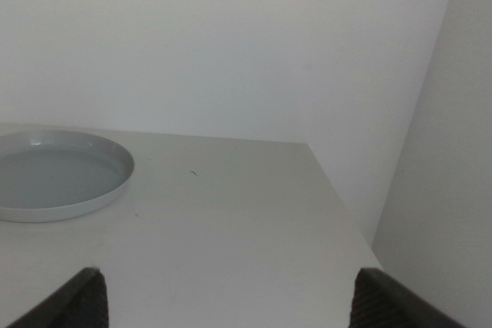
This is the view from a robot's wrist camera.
the grey bowl at <41, 175> depth value = 50 cm
the grey bowl at <41, 175> left-right relation to gripper = left
